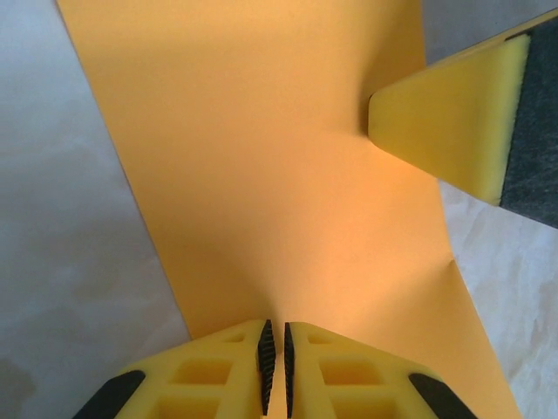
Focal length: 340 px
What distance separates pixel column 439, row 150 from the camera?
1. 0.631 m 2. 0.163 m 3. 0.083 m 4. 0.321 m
3
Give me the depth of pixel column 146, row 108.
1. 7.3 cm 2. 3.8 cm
1
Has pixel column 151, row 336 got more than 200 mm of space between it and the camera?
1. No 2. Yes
1
